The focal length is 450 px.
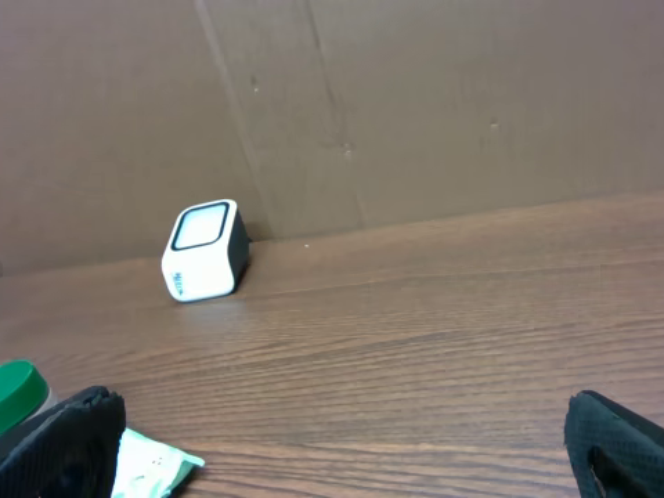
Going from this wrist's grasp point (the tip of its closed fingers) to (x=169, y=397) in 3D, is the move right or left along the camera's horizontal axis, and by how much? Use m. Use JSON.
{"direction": "left", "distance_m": 0.153}

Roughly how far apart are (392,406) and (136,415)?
0.234 m

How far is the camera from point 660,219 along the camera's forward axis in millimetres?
474

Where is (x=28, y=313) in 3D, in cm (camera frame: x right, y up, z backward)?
(-45.9, -9.8, -69.7)

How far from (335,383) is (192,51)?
0.479 meters

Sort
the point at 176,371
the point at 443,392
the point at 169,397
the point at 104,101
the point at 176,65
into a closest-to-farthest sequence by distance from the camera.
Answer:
the point at 443,392 → the point at 169,397 → the point at 176,371 → the point at 176,65 → the point at 104,101

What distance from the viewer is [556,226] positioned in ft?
1.710

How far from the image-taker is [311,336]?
449mm

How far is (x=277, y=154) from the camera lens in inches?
25.45

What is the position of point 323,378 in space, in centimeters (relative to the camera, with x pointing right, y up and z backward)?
(-0.7, -11.2, -38.8)

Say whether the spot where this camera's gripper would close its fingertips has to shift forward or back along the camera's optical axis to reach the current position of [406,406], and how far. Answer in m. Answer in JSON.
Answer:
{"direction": "forward", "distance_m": 0.239}

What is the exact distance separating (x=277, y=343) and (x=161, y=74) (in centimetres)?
42.6

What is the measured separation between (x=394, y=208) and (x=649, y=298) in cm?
34.2

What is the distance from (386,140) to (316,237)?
180mm

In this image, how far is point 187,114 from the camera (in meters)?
0.652

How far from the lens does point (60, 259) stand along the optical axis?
0.878 metres

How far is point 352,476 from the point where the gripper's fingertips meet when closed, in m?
0.230

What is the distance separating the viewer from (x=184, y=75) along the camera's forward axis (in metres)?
0.625

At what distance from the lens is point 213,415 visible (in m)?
0.382

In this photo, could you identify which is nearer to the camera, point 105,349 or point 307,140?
point 105,349

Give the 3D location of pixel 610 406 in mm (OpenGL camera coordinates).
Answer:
(52, -29, -80)

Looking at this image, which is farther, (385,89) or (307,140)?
(307,140)

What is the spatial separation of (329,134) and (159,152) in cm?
27.4

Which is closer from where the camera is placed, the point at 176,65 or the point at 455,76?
the point at 455,76

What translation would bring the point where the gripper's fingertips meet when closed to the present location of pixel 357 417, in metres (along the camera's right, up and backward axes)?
(0.015, -0.092, -0.243)

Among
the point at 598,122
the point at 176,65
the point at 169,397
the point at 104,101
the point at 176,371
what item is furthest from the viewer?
the point at 104,101

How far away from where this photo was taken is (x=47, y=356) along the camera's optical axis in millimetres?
554
